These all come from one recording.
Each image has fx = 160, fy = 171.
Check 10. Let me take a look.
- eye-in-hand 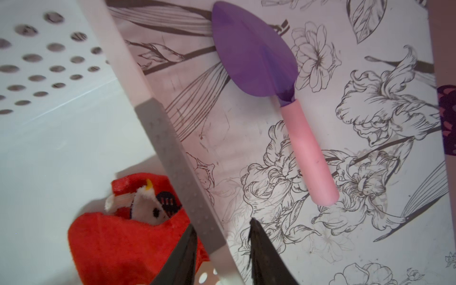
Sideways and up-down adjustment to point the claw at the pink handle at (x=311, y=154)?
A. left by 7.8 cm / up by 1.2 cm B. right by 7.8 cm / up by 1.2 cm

B

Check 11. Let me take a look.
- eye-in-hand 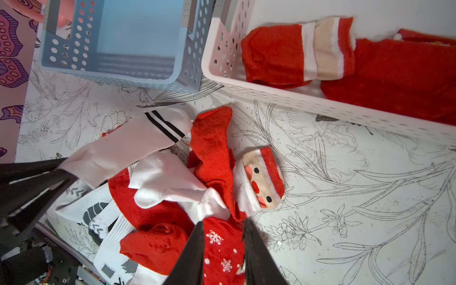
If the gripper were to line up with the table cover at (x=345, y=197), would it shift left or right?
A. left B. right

B

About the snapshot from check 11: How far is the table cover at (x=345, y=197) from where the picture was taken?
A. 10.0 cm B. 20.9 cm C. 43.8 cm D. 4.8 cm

B

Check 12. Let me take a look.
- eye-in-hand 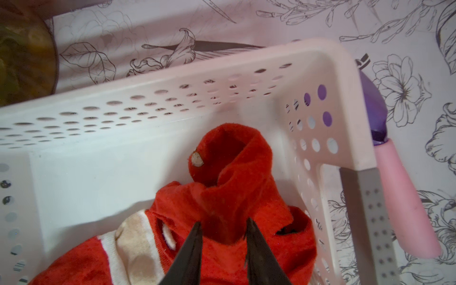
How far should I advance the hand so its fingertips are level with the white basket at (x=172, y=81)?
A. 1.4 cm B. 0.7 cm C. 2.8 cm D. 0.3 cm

C

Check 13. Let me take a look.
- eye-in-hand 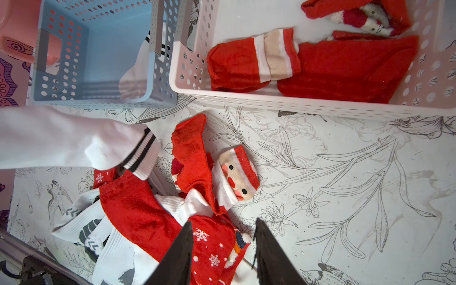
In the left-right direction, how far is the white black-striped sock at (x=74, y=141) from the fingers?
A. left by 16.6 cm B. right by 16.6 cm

A

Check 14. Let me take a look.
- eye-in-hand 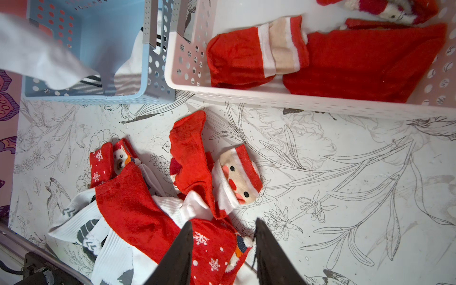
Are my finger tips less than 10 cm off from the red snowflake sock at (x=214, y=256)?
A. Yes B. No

B

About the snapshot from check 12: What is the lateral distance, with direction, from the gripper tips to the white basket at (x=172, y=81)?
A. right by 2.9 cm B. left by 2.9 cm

B

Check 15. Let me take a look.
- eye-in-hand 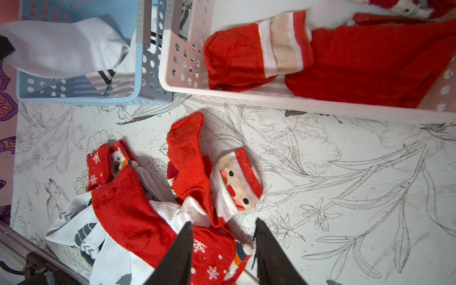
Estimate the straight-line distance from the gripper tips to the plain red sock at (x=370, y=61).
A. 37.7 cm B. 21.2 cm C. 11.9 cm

B

